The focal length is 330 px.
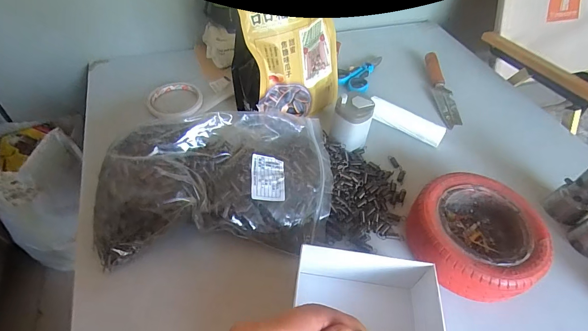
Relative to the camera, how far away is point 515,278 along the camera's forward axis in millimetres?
345

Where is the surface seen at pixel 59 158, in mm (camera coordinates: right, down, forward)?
(-418, -13, 596)

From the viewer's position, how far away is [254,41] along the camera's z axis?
426 mm

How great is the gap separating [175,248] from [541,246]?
0.42 metres

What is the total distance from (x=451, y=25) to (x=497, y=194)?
22.50 inches

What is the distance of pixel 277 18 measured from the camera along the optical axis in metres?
0.42

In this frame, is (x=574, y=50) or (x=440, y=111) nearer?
(x=440, y=111)

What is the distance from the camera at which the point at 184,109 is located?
56.0 cm

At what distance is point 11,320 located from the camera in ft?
2.33

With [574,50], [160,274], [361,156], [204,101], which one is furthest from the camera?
[574,50]

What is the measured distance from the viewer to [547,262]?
360 millimetres

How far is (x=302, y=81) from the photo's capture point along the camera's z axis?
0.48 meters

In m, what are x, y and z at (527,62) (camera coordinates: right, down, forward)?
(0.441, -0.195, 0.631)

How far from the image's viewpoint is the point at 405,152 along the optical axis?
0.53 metres

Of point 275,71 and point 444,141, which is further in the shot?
point 444,141

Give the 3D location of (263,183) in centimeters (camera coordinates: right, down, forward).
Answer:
(-3.5, 2.1, 39.2)

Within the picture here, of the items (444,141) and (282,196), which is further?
(444,141)

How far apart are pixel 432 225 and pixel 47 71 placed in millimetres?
696

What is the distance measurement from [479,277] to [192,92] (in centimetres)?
50.2

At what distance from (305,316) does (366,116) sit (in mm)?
334

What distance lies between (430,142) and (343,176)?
18.2 cm

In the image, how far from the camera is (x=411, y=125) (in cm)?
54.6

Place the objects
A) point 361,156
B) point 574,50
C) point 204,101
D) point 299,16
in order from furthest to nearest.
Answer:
point 574,50
point 204,101
point 361,156
point 299,16
